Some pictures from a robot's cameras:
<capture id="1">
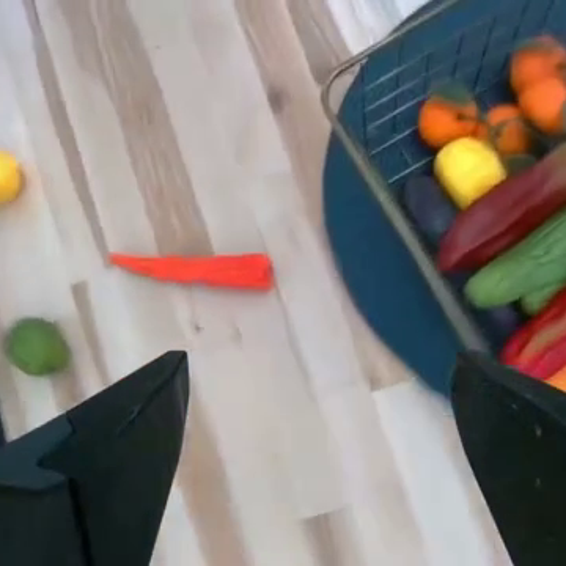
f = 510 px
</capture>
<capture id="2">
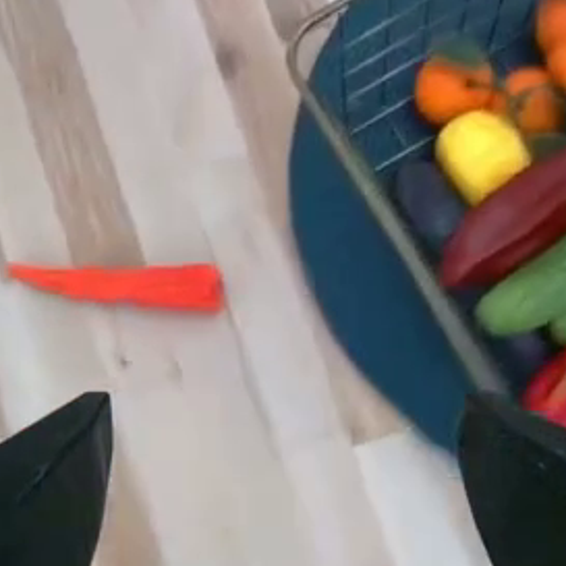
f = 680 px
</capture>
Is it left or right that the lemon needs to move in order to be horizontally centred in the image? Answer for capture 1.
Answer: left
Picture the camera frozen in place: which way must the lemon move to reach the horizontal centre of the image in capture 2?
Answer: left
